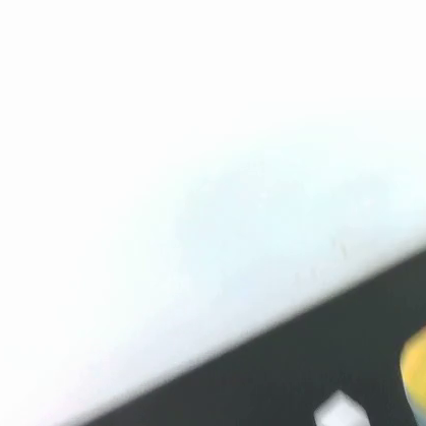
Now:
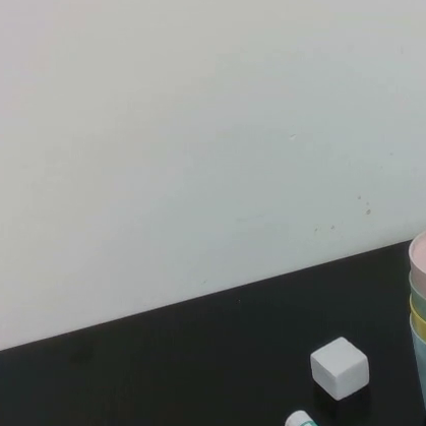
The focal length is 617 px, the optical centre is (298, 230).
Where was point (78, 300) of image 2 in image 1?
[89, 389]
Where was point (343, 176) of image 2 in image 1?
[315, 225]
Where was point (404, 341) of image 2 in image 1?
[397, 382]
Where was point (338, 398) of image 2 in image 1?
out of view
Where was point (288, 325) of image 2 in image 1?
[289, 380]
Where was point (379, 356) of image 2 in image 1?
[375, 406]
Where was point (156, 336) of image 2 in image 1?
[169, 410]
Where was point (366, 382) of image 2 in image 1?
out of view
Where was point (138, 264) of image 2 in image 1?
[139, 346]
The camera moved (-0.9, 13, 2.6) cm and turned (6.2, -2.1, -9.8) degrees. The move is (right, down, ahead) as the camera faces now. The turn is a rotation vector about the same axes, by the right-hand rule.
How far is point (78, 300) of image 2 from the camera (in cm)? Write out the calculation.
Same point in image 1: (89, 389)
Lens distortion: small
With the camera's turn undone = (89, 389) rotated by (-6.2, 2.1, 9.8) degrees = (78, 422)
Disparity in y = 422 − 300 = 122 px
Pixels from centre = 422 − 230 = 192 px
Depth = (focal length × move down − pixels from centre × move ahead) / disparity = (617 × 13 − 192 × 2.6) / 122 = (8021 − 499.2) / 122 = 7521.8 / 122 = 61.7 cm
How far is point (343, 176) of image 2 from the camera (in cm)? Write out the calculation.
Same point in image 1: (315, 225)
Lens distortion: small
With the camera's turn undone = (315, 225) rotated by (-6.2, 2.1, 9.8) degrees = (333, 297)
Disparity in y = 297 − 176 = 121 px
Pixels from centre = 297 − 230 = 67 px
Depth = (focal length × move down − pixels from centre × move ahead) / disparity = (617 × 13 − 67 × 2.6) / 121 = (8021 − 174.2) / 121 = 7846.8 / 121 = 64.8 cm
